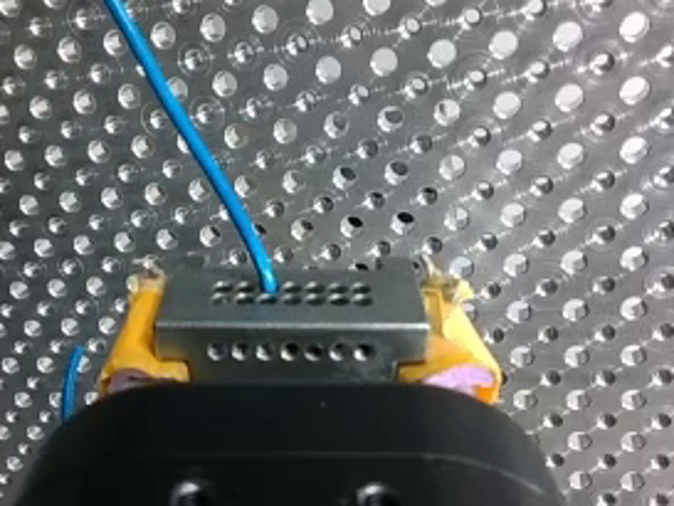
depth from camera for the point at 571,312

28.8 centimeters

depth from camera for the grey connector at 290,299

12.2 centimeters

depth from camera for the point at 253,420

8.2 centimeters

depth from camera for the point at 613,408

30.1 centimeters

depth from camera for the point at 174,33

27.3 centimeters

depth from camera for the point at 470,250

28.5 centimeters

